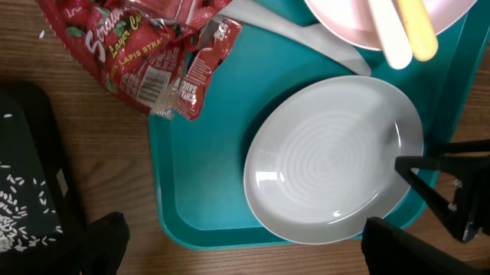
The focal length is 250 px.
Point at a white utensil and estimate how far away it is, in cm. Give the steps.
Location: (393, 39)
Edges: (379, 36), (404, 28)
Span in pixels = sqrt((404 - 379)**2 + (36 - 28)**2) = 26 px
Physical span ~ 2.0 cm
Distance = focal length * physical span / span in pixels = 250 * 2.0 / 26 = 19.2 cm
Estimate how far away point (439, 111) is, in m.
0.260
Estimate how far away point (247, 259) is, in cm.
30.4
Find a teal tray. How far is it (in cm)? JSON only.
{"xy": [271, 67], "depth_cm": 22.0}
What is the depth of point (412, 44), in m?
0.198
